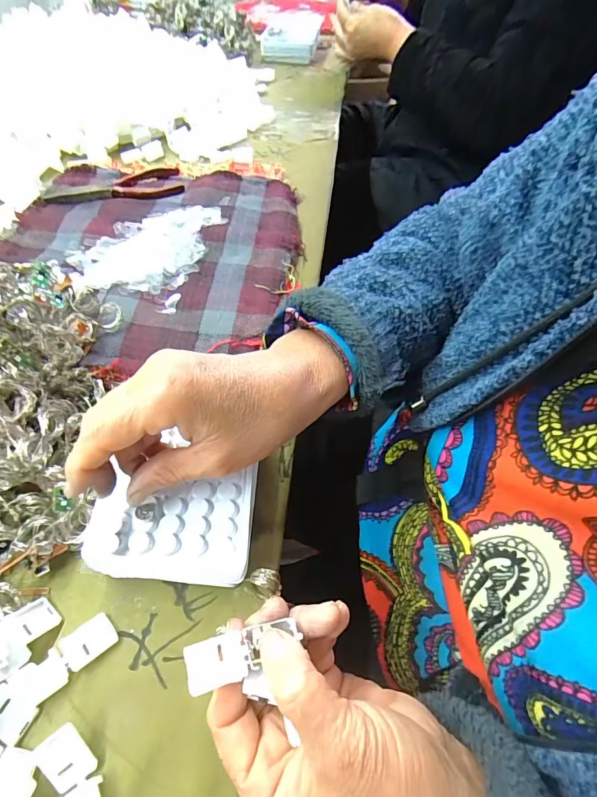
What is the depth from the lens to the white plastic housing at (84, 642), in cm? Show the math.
Opposite edges: (62, 660), (113, 625)
Actual size across the line of sight ≈ 3.6 cm
Size in the image = √((113 - 62)² + (660 - 625)²) = 62 px
Focal length ≈ 400 px
Depth = focal length × actual size / size in the image = 400 × 3.6 / 62 = 23.2 cm
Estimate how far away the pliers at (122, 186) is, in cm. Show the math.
Opposite edges: (43, 202), (181, 179)
Actual size across the line of sight ≈ 16.2 cm
Size in the image = √((181 - 43)² + (202 - 179)²) = 140 px
Depth = focal length × actual size / size in the image = 400 × 16.2 / 140 = 46.3 cm
